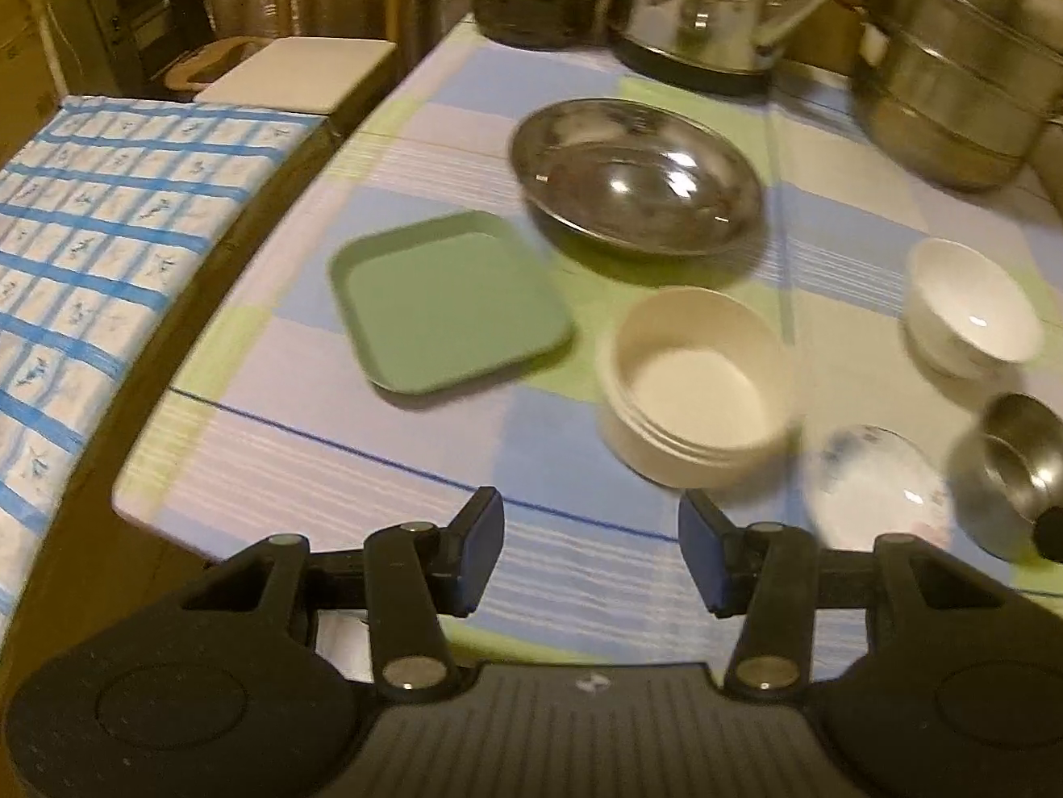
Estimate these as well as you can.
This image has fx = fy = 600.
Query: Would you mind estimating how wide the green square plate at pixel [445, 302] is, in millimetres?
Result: 140 mm
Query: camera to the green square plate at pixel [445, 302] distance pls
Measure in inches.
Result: 15.5 in
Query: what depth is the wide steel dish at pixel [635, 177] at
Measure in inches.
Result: 19.8 in
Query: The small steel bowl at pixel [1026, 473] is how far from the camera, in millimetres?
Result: 365 mm
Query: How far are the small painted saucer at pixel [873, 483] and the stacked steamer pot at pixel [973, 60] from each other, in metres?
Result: 0.474 m
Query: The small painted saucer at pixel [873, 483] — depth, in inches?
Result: 13.6 in
